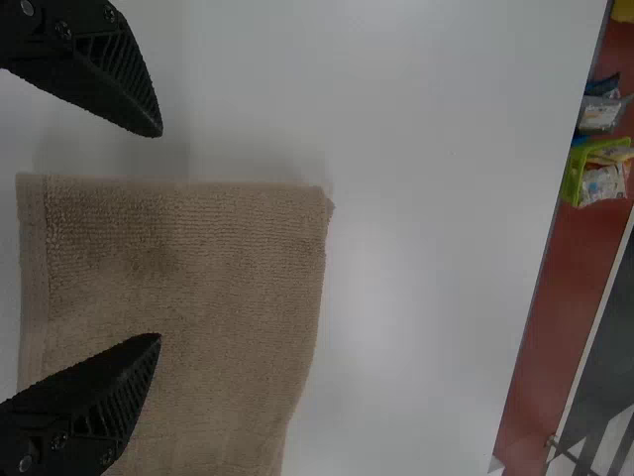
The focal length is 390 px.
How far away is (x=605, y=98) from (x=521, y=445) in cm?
246.0

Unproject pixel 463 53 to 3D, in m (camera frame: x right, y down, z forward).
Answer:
(0.113, -0.139, 0.297)

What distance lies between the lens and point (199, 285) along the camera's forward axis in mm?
235

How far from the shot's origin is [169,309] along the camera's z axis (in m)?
0.232

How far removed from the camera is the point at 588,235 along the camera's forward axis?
2273 mm

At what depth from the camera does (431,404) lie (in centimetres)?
44.0

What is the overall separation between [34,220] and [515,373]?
9.024 ft

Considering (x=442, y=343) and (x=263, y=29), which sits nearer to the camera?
(x=263, y=29)

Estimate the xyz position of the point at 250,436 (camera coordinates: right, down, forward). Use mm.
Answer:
(-49, 150, 286)

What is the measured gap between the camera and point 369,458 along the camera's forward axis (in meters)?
0.417

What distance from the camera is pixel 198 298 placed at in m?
0.238

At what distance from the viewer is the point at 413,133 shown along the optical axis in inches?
11.79

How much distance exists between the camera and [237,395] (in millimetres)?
271

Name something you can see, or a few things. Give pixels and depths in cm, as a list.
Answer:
- towel (198, 288): 23.5 cm

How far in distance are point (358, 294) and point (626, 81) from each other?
7.629 feet

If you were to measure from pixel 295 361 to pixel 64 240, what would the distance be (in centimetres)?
16.5

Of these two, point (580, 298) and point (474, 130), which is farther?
point (580, 298)

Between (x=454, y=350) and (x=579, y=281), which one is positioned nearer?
(x=454, y=350)
